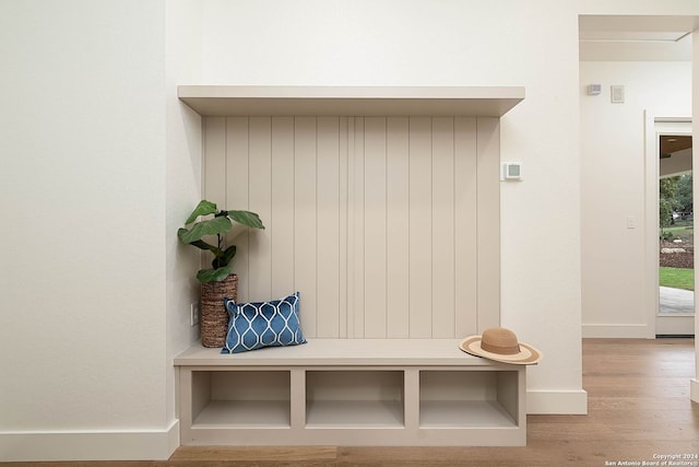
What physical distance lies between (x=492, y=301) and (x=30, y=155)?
262 cm

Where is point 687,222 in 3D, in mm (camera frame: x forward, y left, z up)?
(4402, -3673, 119)

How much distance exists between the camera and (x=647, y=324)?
4.24 meters

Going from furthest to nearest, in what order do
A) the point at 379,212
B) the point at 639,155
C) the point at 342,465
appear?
the point at 639,155 > the point at 379,212 > the point at 342,465

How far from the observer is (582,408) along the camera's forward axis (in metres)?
2.47

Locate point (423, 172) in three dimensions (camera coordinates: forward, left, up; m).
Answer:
(2.49, -0.45, 0.38)

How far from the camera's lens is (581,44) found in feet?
12.6

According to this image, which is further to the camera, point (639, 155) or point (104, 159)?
point (639, 155)

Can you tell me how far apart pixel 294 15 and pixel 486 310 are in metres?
2.18

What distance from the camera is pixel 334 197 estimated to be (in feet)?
8.18

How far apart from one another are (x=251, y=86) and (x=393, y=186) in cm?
99

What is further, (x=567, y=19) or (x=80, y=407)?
(x=567, y=19)

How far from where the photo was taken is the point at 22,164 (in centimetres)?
201

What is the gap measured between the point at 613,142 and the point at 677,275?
5.36 ft

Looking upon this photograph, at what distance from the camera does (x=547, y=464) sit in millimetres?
1943

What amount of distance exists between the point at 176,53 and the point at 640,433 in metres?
3.25

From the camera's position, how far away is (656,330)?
171 inches

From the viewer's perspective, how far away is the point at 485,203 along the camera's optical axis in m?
2.48

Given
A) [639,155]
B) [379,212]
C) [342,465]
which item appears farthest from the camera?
[639,155]

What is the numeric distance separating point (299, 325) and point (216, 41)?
72.1 inches

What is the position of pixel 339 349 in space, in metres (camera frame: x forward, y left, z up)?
(2.23, 0.06, -0.64)

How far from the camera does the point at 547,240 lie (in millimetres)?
2516
